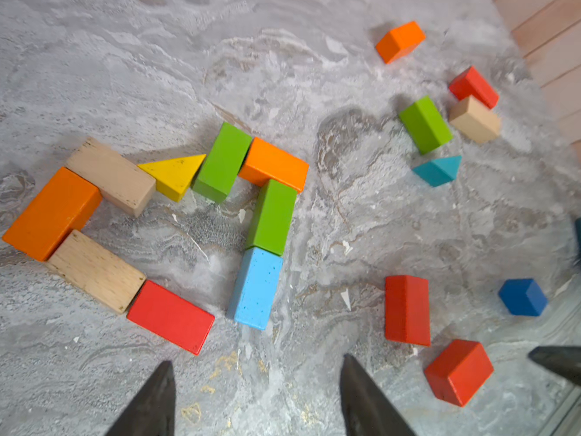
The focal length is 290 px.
**Question:** What is the lateral distance, with direction, from the gripper tips to the light-blue brick seen at (256, 287)? Use mm.
**Answer:** Left by 1 mm

**Question:** 200 mm forward along the gripper axis — would that still leave it short of the light-blue brick seen at (256, 287)?
[A] Yes
[B] No
**Answer:** [B]

